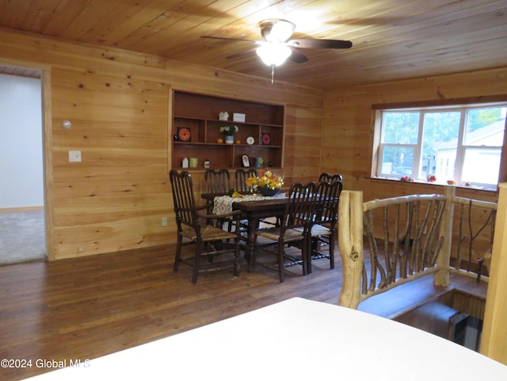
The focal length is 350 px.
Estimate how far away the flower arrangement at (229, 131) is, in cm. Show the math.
Edge pixels: (219, 131), (238, 130)
Actual span ≈ 27.8 cm
Span in the image = sqrt((238 - 219)^2 + (131 - 130)^2) = 19 px
Distance from the camera = focal length * actual span / span in the image = 350 * 27.8 / 19 = 512.1 cm
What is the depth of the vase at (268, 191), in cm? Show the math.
Edge pixels: (257, 188), (279, 191)
Actual span ≈ 25.5 cm
Span in the image = sqrt((279 - 257)^2 + (191 - 188)^2) = 22 px
Distance from the camera = focal length * actual span / span in the image = 350 * 25.5 / 22 = 405.7 cm
